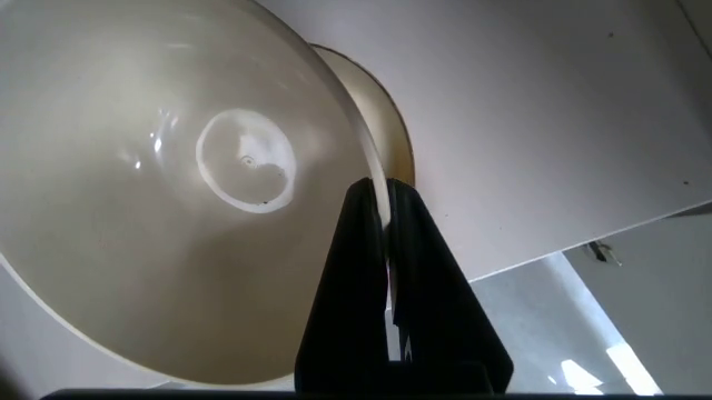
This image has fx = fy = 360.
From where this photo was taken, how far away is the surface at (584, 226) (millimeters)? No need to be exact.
The range from the camera to the surface at (584, 226) is 168mm.
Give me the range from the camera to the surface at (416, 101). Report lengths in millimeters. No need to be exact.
The distance from the camera to the surface at (416, 101) is 195mm.
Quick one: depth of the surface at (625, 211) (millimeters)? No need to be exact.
The image puts the surface at (625, 211) at a depth of 164mm.
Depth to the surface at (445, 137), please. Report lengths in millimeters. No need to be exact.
The surface at (445, 137) has a depth from the camera of 189mm.
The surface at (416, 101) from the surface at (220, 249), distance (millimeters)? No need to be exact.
The Euclidean distance from the surface at (416, 101) to the surface at (220, 249) measures 126mm.
